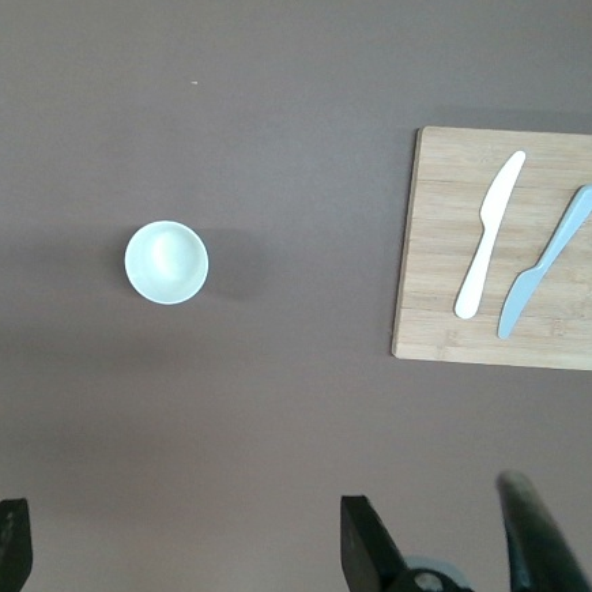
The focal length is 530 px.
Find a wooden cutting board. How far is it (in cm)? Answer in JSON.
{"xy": [577, 323], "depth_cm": 54.7}
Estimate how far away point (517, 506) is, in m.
0.14
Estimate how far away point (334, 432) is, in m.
0.59
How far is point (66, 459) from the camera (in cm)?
60.8
